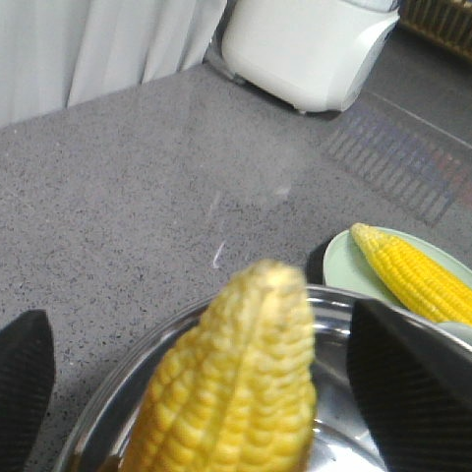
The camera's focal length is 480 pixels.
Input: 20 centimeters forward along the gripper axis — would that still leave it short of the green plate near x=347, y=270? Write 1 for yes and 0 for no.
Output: 1
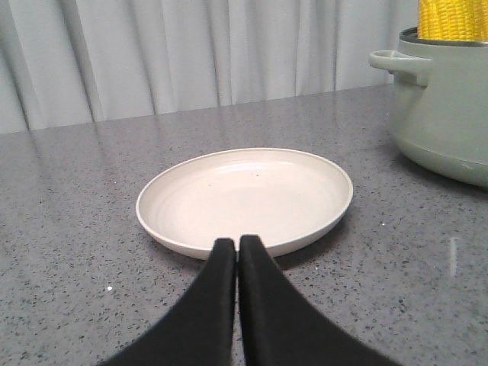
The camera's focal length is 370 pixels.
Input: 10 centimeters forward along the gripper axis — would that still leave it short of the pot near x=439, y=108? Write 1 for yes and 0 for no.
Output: 1
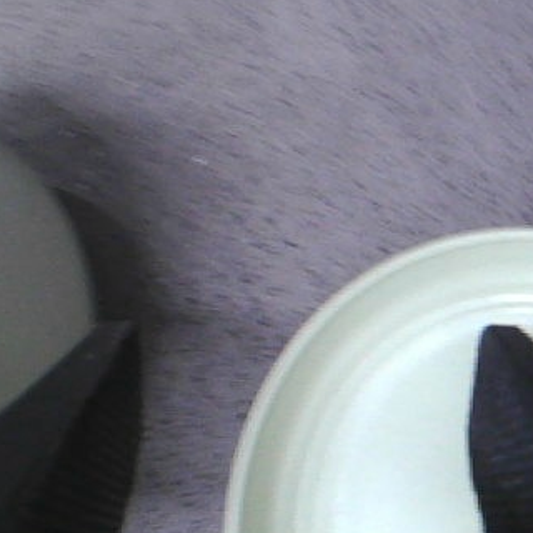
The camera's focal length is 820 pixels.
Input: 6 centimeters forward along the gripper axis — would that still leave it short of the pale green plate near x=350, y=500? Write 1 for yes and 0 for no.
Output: 1
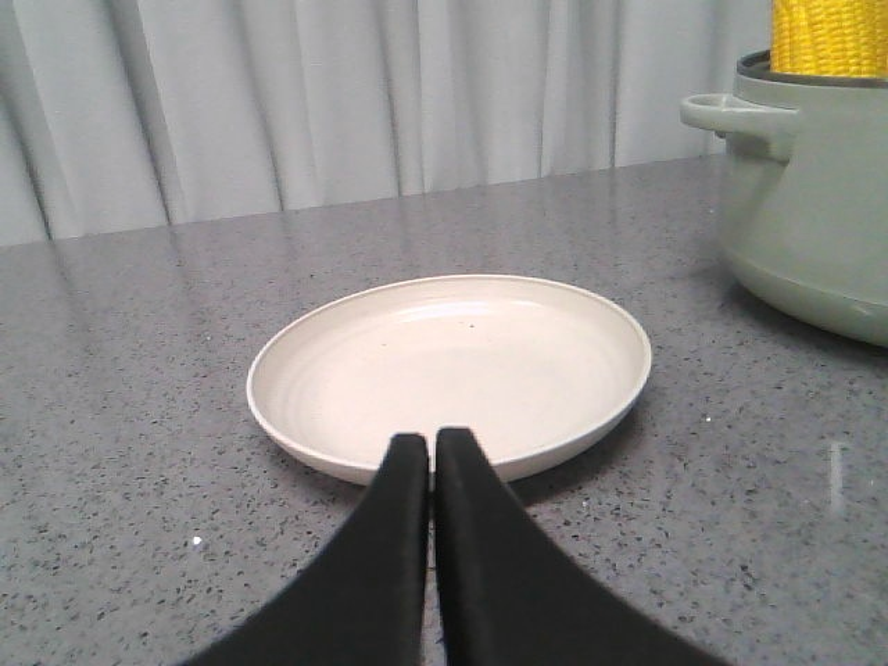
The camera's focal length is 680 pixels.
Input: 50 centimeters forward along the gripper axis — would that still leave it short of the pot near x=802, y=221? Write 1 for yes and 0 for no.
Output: 0
